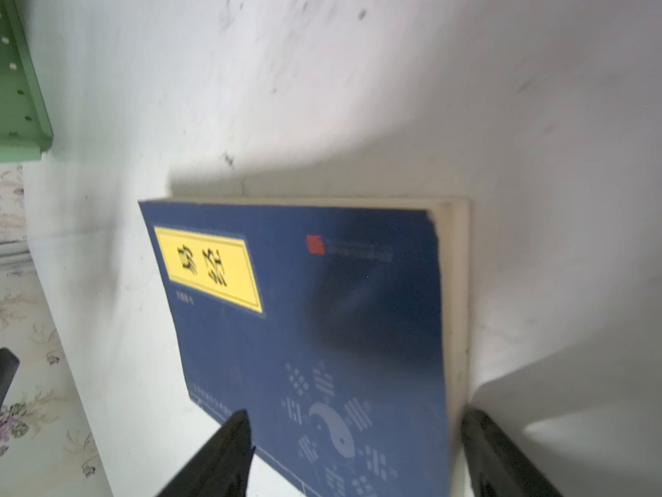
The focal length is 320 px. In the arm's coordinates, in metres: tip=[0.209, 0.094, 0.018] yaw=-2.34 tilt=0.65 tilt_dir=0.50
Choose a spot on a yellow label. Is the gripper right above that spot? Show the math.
Yellow label: at (208, 268)
Going straight down, the gripper lands at: (368, 413)
Gap right in the image ≈ -0.085 m
Gap up in the image ≈ 0.028 m
Image right, in the arm's axes = (cos(yaw), sin(yaw)) = (cos(-2.34), sin(-2.34)) = (-0.696, -0.718)
Image up, in the arm's axes = (-sin(yaw), cos(yaw)) = (0.718, -0.696)
Move = gap right · image right + gap up · image up = -0.085 · (-0.696, -0.718) + 0.028 · (0.718, -0.696) = (0.079, 0.042) m
Target = tip + move = (0.209, 0.094) + (0.079, 0.042) = (0.288, 0.136) m
Distance to move = √(0.079² + 0.042²) = 0.089 m
Lined up (within 0.02 m)? 0.089 ≥ 0.02, so no
